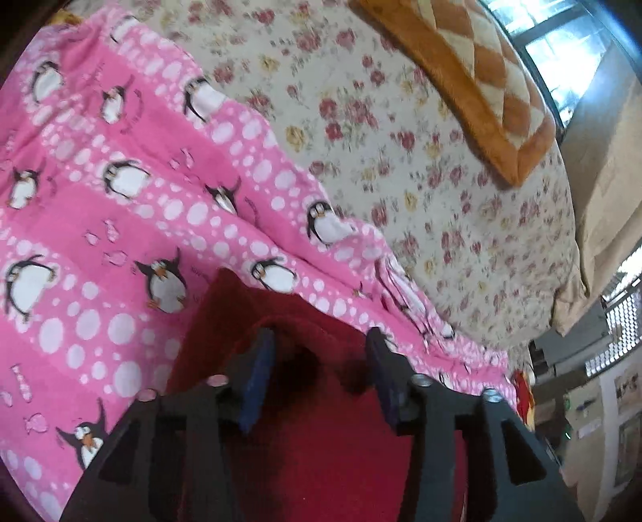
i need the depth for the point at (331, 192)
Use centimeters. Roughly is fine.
27 centimeters
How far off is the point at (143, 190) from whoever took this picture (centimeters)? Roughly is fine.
18 centimeters
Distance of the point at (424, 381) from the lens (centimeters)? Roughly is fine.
8 centimeters
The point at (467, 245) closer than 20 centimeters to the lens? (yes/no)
no
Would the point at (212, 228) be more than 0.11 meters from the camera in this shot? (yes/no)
yes
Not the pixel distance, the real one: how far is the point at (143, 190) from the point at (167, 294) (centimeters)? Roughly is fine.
11 centimeters
